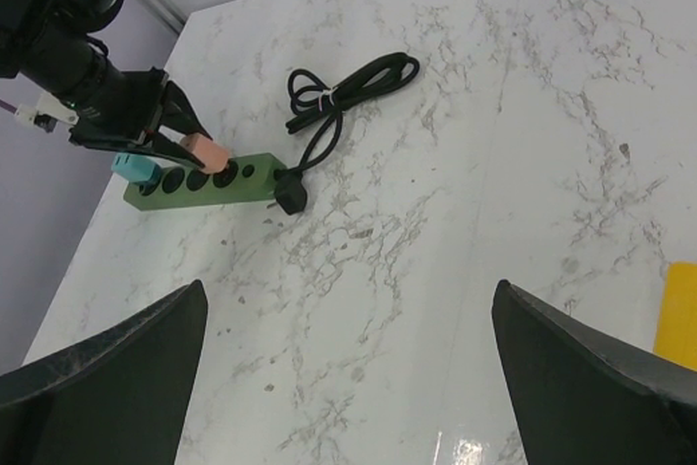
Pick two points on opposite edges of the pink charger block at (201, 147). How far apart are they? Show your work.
Real span ≈ 5.1 cm
Edges: (189, 135), (223, 170)
Apparent span = √((223 − 189)² + (170 − 135)²) = 49 px
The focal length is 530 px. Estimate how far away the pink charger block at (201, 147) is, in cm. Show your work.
Distance from the camera = focal length × real span ÷ apparent span = 530 × 5.1 ÷ 49 = 55.2 cm
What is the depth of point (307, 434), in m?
0.444
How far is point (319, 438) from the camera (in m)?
0.437
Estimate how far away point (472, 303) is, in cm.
42.3
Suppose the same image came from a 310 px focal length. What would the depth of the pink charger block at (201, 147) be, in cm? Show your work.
Distance from the camera = focal length × real span ÷ apparent span = 310 × 5.1 ÷ 49 = 32.3 cm
